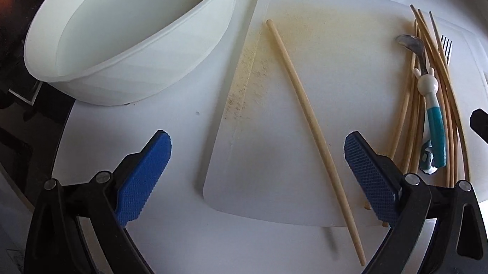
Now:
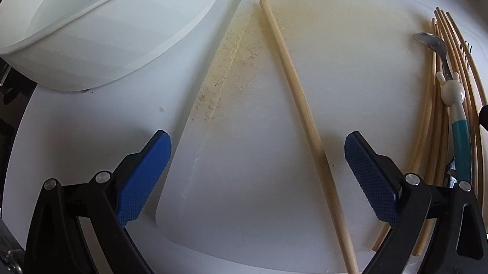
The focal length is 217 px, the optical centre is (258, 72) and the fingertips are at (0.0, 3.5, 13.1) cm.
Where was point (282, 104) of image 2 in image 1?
[290, 104]
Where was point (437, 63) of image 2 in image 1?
[416, 60]
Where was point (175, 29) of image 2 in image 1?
[202, 51]
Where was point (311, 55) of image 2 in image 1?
[310, 64]
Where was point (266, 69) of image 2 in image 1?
[276, 77]
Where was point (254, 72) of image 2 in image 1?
[267, 80]
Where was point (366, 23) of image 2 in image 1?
[354, 32]
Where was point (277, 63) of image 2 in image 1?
[284, 72]
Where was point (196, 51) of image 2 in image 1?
[220, 65]
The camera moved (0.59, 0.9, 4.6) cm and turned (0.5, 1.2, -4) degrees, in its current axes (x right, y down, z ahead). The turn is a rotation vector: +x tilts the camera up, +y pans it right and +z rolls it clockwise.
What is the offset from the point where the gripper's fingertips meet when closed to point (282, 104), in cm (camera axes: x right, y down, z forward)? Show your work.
Same point in image 1: (290, 104)
Lens distortion: small
With the camera's turn undone = (290, 104) rotated by (-0.5, -1.2, 4) degrees = (283, 108)
Shift in y = 108 - 104 = 4 px, too small to triangulate
Estimated depth: about 12.7 cm
Right of the camera = (x - centre x) * depth / focal length = (282 - 258) * 12.7 / 217 = 1.4 cm
Down from the camera = (y - centre y) * depth / focal length = (104 - 72) * 12.7 / 217 = 1.9 cm
Offset = (right, down, depth) - fingertips = (1.4, 1.9, 12.7) - (0.0, 3.5, 13.1) = (1.4, -1.6, -0.4) cm
Would closing now pinch that exact spot? maybe
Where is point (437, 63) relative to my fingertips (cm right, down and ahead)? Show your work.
Same point in image 1: (416, 60)
Lens distortion: too large to triangulate
Estimated depth: about 14.2 cm
Right of the camera: about 15.7 cm
Down from the camera: about -0.8 cm
Offset = (right, down, depth) - fingertips = (15.7, -0.8, 14.2) - (0.0, 3.5, 13.1) = (15.7, -4.3, 1.1) cm
Would closing now pinch that exact spot? no
